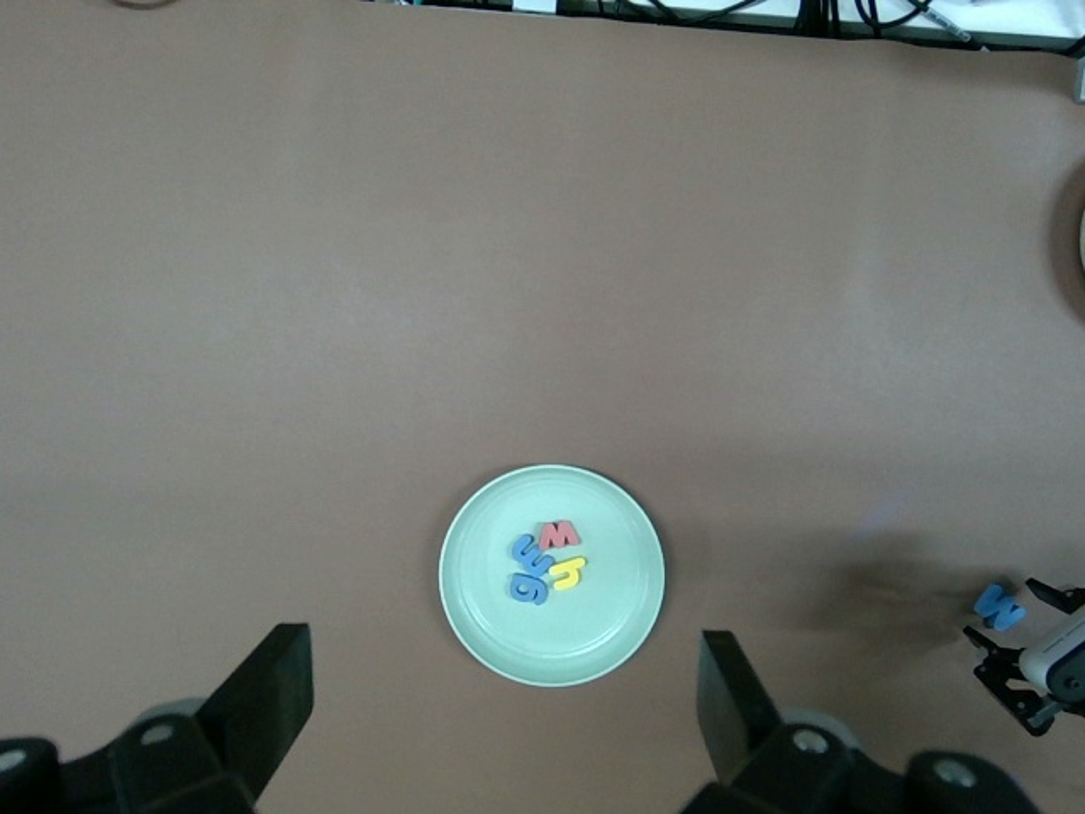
The green plate @ (585, 635) measures 20.1 cm across.
From where the picture was taken, the green plate @ (585, 635) is about 60.0 cm away.
